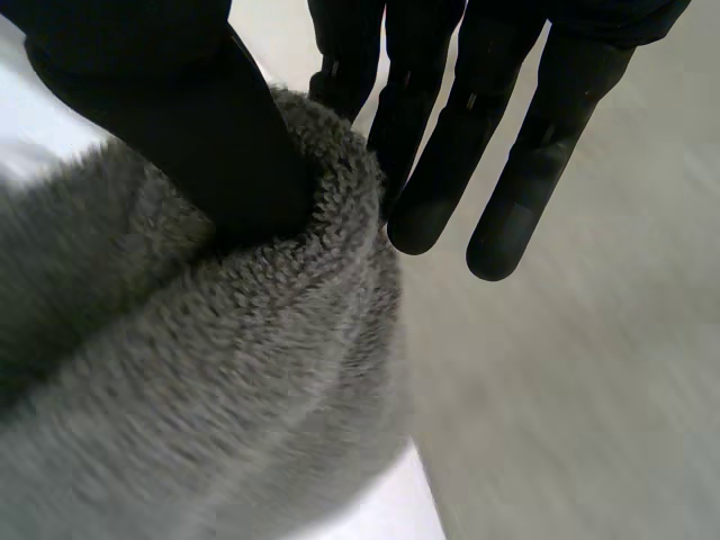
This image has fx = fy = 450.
Distance of point (438, 357) from the lens? A rough figure will do. Don't use digits.
Answer: twenty-six inches
Distance of point (693, 439) from the lens? A rough figure will do. Don't use digits.
Answer: twenty inches
Distance of point (629, 426) from the lens? A rough figure will do. Don't use digits.
Answer: twenty-one inches
Distance of point (680, 208) from the lens? A rough figure will do. Don't use digits.
Answer: twenty-three inches
Distance of point (575, 469) from the lens? A rough figure will do. Don't use digits.
Answer: twenty-one inches
Distance of point (614, 122) from the lens? A rough figure will do. Don't use digits.
Answer: twenty-five inches
What distance is point (657, 127) from the camera at? A rough figure will do. Don't use digits.
Answer: twenty-four inches
Quick check: how far is point (657, 127) from point (438, 357)? A rough figure will do. Don't use digits.
Answer: eighteen inches
